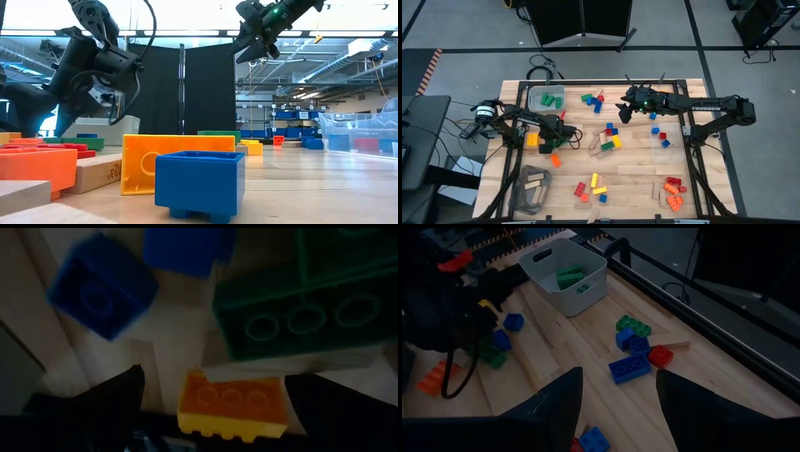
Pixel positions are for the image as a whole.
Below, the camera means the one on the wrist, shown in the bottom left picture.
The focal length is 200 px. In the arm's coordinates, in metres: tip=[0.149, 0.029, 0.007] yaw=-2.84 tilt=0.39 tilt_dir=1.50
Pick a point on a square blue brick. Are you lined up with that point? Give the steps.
Square blue brick: pixel (99, 287)
Spot straight below the gripper: (221, 351)
Gap right in the picture: about -0.049 m
Gap up in the picture: about 0.052 m
Picture right, in the arm's axes = (cos(yaw), sin(yaw)) = (cos(-2.84), sin(-2.84)) = (-0.955, -0.297)
Picture up, in the arm's axes = (-sin(yaw), cos(yaw)) = (0.297, -0.955)
Move = gap right * picture right + gap up * picture up = -0.049 * (-0.955, -0.297) + 0.052 * (0.297, -0.955) = (0.062, -0.035) m
Goal = tip + move = (0.149, 0.029) + (0.062, -0.035) = (0.211, -0.006) m
Length of the move = sqrt(0.062^2 + (-0.035)^2) = 0.071 m
Lined up (within 0.02 m)? 0.071 >= 0.02, so no
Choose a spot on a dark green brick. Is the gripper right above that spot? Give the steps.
Dark green brick: pixel (311, 321)
Spot straight below the gripper: (221, 351)
Gap right in the picture: about 0.032 m
Gap up in the picture: about 0.045 m
Picture right, in the arm's axes = (cos(yaw), sin(yaw)) = (cos(-2.84), sin(-2.84)) = (-0.955, -0.297)
Picture up, in the arm's axes = (-sin(yaw), cos(yaw)) = (0.297, -0.955)
Move = gap right * picture right + gap up * picture up = 0.032 * (-0.955, -0.297) + 0.045 * (0.297, -0.955) = (-0.017, -0.052) m
Goal = tip + move = (0.149, 0.029) + (-0.017, -0.052) = (0.132, -0.023) m
Length of the move = sqrt((-0.017)^2 + (-0.052)^2) = 0.055 m
Lined up (within 0.02 m)? 0.055 >= 0.02, so no
